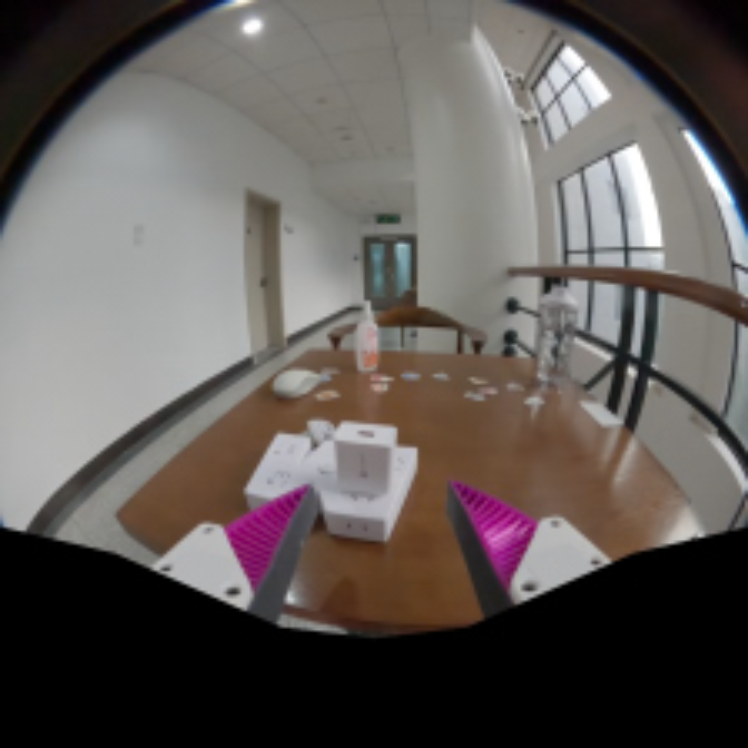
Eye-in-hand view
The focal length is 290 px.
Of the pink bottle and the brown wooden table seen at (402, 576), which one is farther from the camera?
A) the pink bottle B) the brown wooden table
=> A) the pink bottle
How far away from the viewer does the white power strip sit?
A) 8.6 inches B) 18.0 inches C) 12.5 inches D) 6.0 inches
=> A) 8.6 inches
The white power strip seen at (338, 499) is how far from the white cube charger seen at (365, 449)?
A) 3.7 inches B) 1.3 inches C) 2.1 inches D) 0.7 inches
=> C) 2.1 inches
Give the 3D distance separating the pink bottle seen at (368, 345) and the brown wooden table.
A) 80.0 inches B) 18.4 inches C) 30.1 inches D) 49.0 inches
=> B) 18.4 inches
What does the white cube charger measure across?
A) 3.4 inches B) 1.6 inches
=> B) 1.6 inches
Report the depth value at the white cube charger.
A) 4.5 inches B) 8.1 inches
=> B) 8.1 inches
